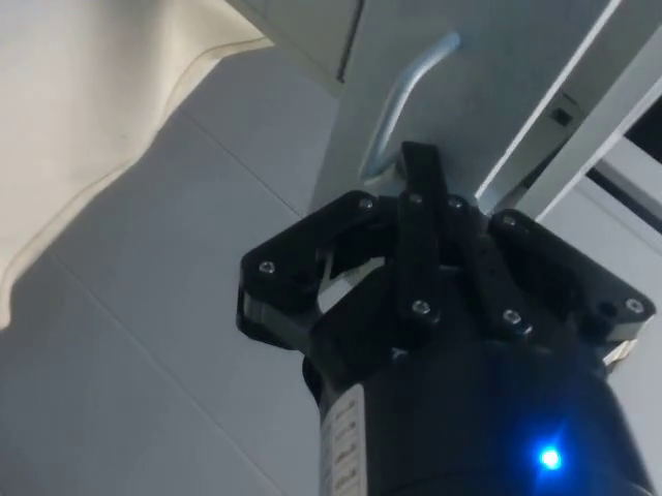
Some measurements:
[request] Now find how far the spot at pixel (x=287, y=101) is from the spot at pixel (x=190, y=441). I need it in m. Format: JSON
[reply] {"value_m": 0.75}
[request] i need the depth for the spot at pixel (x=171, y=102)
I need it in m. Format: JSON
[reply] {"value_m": 0.66}
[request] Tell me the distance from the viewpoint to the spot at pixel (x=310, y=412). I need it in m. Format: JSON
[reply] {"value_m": 1.25}
